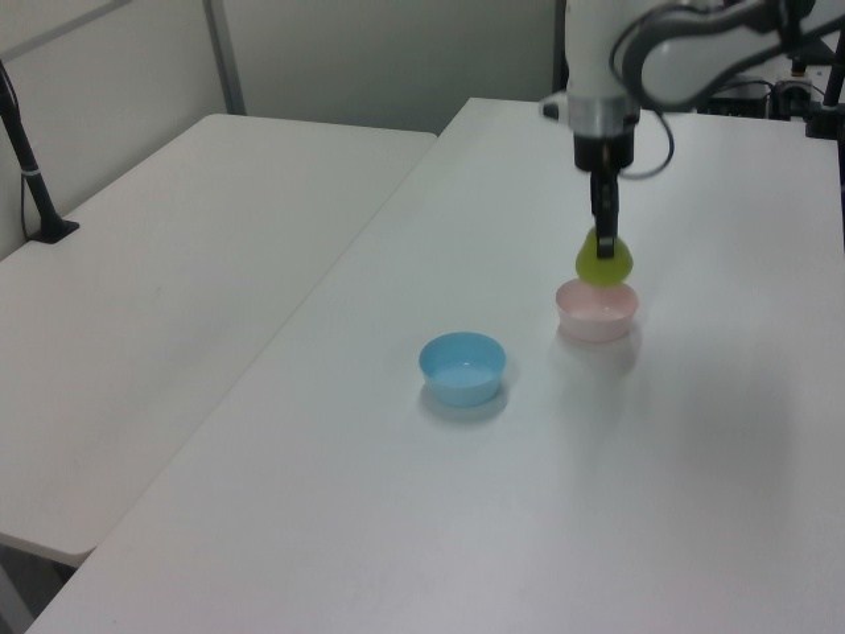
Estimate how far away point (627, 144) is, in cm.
99.0
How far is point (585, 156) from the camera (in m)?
1.002
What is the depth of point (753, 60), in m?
0.805
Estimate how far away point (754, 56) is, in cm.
80.2
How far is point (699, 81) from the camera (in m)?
0.819
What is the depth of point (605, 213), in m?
1.002
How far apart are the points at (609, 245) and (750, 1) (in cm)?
35.2
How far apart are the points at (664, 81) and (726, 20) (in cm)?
7.9
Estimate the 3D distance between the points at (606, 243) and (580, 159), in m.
0.121
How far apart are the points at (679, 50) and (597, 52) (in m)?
0.126
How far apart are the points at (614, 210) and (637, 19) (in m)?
0.223
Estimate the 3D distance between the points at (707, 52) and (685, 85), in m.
0.036
